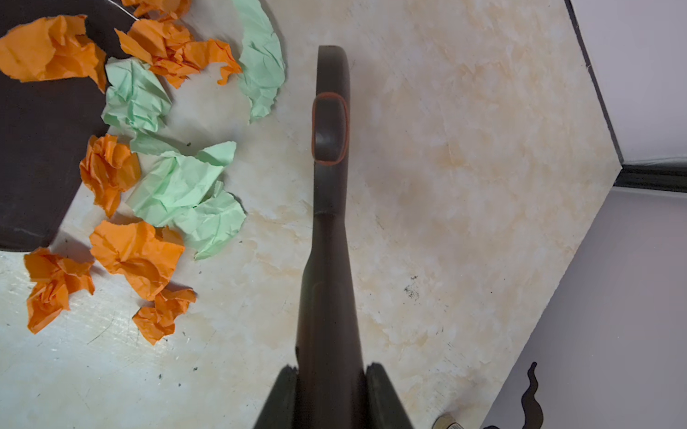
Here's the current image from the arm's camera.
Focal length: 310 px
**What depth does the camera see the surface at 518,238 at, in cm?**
Around 44.9 cm.

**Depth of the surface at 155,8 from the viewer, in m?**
I'd say 0.197 m.

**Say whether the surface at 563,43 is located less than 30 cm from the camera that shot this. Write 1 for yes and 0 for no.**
0

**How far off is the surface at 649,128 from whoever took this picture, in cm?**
That's 53.7 cm.

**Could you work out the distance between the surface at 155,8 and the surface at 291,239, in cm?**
It's about 18.8 cm.

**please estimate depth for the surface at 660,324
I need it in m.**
0.476 m from the camera.

